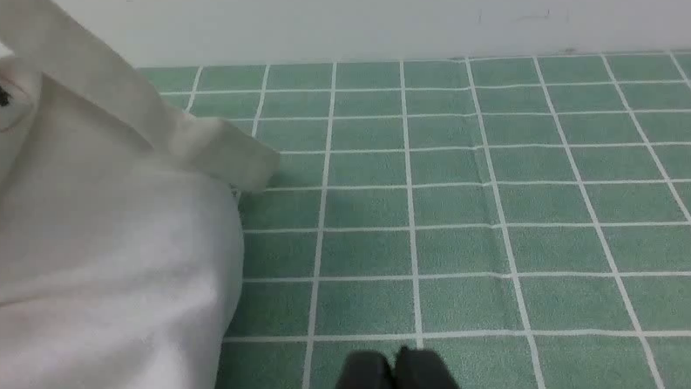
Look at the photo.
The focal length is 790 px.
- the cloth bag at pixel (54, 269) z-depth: 0.283 metres
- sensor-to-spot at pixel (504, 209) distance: 0.422 metres
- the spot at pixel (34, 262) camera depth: 0.283 metres
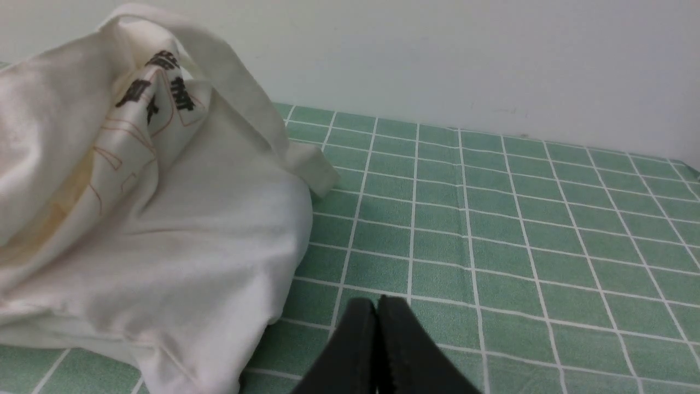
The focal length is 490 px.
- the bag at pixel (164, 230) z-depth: 0.275 metres
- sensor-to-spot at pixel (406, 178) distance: 0.468 metres
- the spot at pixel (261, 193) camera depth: 0.303 metres
